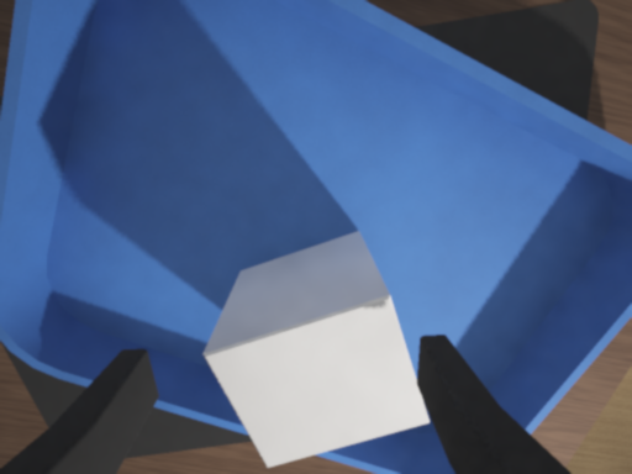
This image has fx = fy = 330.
The estimated distance from the tray seen at column 286, row 162 to the surface at column 328, row 225 is 0.036 metres.
Of the two, the surface at column 415, row 93 and the box seen at column 315, row 353, the farther is the surface at column 415, row 93.
The distance separating the box seen at column 315, row 353 and the surface at column 415, row 93 is roughly 0.114 metres.
The surface at column 343, row 335 lies at a distance from the surface at column 530, row 169 of about 0.121 metres.
For the surface at column 117, row 68 versus the surface at column 482, row 212, closer to the camera is the surface at column 117, row 68.
Depth-wise, of the tray seen at column 286, row 162 and the surface at column 343, row 335, the nearer is the surface at column 343, row 335.
